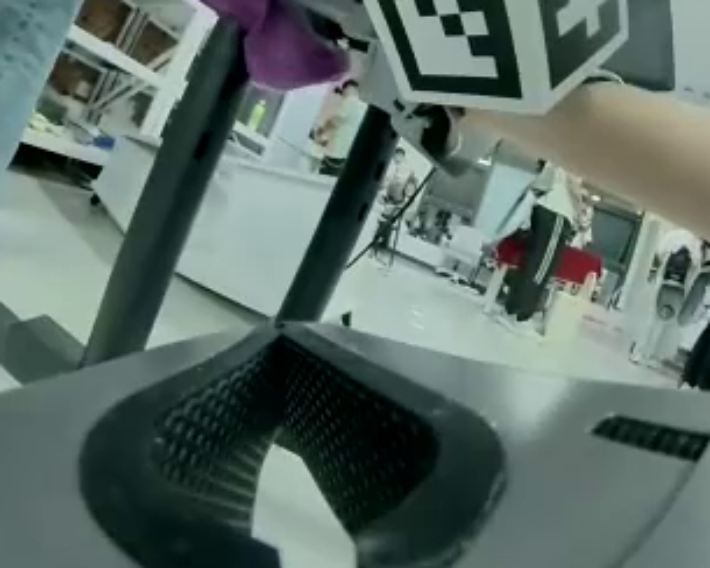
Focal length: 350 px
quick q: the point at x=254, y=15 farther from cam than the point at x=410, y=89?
yes

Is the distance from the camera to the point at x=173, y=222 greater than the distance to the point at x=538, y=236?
no

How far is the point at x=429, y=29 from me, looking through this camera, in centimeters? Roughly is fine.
approx. 10 cm

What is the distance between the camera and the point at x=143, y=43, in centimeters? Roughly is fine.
approx. 147 cm

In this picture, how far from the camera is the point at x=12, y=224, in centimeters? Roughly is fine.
approx. 62 cm

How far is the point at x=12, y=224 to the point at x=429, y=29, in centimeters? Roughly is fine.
approx. 101 cm

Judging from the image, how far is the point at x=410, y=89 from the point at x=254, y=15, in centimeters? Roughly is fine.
approx. 14 cm

